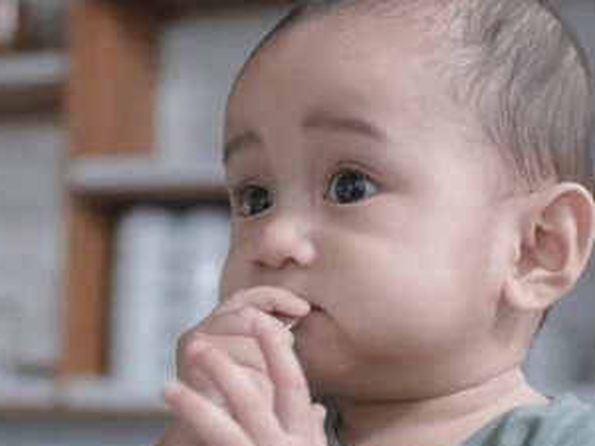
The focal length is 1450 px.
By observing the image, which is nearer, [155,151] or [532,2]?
[532,2]

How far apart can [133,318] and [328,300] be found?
174 cm

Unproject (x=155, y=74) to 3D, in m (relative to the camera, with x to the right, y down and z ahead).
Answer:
(-0.25, -0.26, 2.59)

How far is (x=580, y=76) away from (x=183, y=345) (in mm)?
223

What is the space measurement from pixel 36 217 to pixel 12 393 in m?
0.50

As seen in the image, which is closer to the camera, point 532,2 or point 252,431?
point 252,431

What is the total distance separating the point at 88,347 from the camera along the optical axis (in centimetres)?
231

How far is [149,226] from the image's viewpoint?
2.27 m

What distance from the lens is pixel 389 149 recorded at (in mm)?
556

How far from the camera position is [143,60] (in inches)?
100

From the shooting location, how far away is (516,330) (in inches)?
23.8

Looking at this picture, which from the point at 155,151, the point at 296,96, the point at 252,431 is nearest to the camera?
the point at 252,431

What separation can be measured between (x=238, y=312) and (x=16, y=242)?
2.27 m

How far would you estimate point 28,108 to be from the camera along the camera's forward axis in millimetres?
2703

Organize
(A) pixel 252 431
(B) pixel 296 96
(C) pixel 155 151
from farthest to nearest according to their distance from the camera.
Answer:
(C) pixel 155 151 → (B) pixel 296 96 → (A) pixel 252 431

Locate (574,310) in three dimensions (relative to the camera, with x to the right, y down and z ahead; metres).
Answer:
(0.42, 0.13, 2.22)

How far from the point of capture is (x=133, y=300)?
2.26m

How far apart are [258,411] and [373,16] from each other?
7.4 inches

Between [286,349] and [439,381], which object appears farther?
[439,381]

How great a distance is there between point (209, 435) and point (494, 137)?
19 centimetres

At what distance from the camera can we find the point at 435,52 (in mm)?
580

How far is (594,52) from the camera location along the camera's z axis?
7.46 ft

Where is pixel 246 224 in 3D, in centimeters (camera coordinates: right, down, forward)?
(-2, 0, 58)
